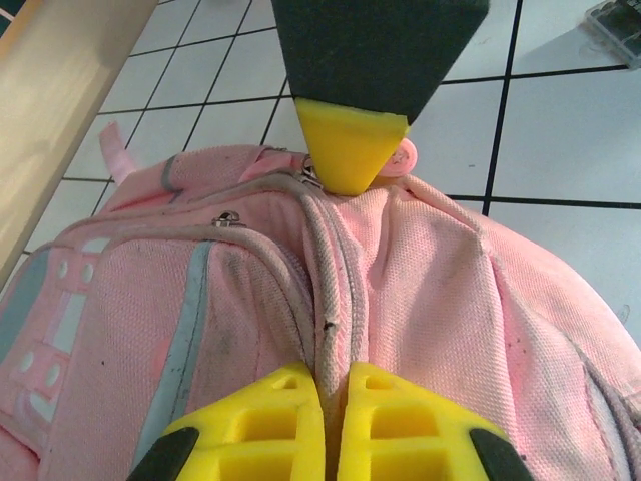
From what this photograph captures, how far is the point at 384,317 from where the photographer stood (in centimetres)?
11.4

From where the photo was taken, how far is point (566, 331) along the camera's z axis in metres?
0.115

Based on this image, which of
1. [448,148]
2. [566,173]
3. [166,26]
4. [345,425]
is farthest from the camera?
[166,26]

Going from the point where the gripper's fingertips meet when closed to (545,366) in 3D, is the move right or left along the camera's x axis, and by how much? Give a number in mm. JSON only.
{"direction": "right", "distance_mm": 59}

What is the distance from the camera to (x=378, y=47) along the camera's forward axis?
0.332 ft

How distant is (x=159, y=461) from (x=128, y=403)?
9.6 cm

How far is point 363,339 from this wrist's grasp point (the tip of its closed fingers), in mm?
15

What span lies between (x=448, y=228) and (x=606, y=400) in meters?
0.063

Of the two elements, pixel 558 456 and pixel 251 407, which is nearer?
pixel 251 407

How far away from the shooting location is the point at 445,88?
11.95 inches

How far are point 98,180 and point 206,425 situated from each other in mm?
471

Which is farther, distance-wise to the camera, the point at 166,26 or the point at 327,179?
the point at 166,26

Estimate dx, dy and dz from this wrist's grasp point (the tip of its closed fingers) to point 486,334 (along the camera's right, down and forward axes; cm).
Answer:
(4.3, -1.0, 1.1)

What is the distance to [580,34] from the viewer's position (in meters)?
0.273

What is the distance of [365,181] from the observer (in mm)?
132

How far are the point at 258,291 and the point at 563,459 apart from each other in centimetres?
8.9

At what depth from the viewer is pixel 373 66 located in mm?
104

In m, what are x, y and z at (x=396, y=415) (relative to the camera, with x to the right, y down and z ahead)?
(0.014, 0.032, 0.072)

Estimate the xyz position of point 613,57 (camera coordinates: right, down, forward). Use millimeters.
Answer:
(192, -121, 256)

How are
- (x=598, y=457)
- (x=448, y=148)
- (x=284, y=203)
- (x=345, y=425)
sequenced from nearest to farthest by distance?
1. (x=345, y=425)
2. (x=598, y=457)
3. (x=284, y=203)
4. (x=448, y=148)

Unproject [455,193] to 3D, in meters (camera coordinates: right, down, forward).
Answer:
(0.092, -0.033, 0.266)

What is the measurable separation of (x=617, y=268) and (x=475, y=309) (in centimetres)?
15.4

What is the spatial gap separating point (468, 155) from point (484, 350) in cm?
20.0

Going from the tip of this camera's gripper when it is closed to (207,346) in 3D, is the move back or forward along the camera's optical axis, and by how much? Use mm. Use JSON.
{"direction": "forward", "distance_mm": 31}

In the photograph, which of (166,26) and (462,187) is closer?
(462,187)

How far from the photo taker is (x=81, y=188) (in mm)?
467

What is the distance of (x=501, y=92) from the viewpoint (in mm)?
281
